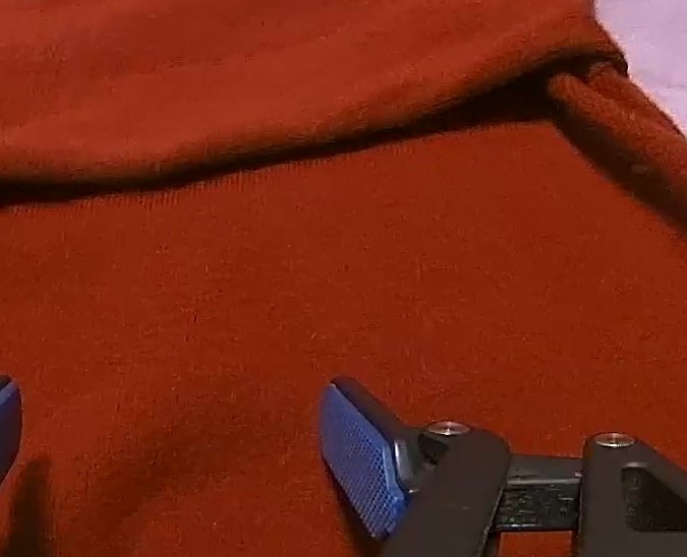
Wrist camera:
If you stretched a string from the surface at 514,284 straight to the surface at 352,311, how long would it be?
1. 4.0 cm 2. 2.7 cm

1. 4.0 cm

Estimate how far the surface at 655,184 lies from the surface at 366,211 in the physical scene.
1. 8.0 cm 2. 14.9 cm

1. 8.0 cm

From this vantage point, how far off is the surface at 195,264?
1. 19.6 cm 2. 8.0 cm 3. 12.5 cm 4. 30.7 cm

1. 19.6 cm

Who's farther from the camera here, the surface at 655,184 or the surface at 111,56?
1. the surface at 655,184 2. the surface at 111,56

2. the surface at 111,56

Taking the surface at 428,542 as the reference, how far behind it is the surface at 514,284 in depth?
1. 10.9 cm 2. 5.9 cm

1. 10.9 cm

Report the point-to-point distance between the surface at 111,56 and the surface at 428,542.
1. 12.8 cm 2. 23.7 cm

2. 23.7 cm

